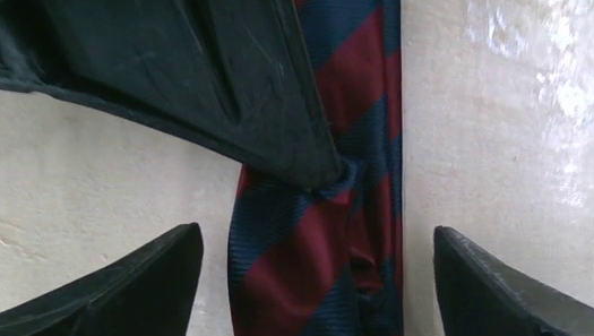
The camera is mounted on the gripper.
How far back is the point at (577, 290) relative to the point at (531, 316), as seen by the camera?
~0.075 meters
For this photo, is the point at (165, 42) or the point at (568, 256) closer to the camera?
the point at (165, 42)
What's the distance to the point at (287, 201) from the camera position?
~0.151 meters
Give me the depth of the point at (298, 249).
~0.148 meters
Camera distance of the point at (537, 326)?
~0.072 meters
